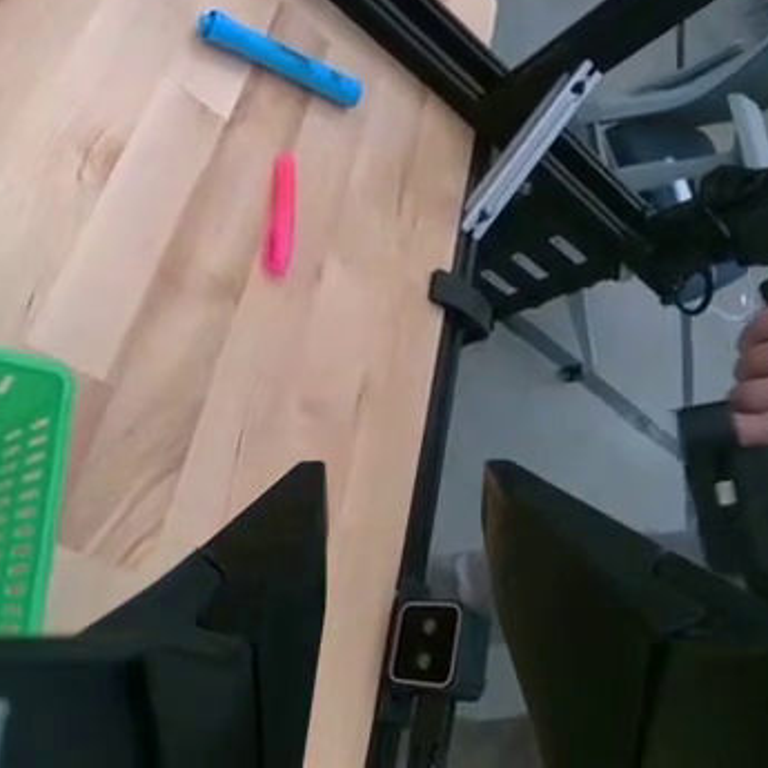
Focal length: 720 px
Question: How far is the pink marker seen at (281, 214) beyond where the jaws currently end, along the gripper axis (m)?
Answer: 0.349 m.

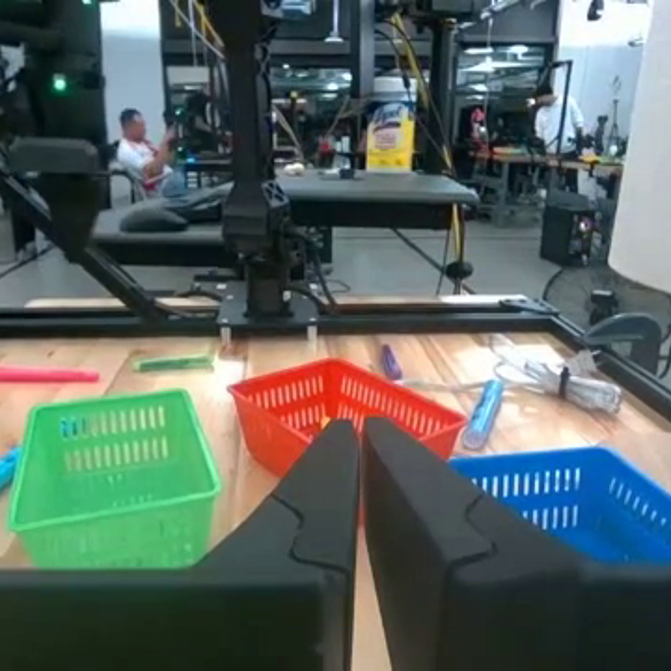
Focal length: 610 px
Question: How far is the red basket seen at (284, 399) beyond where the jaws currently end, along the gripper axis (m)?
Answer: 0.356 m.

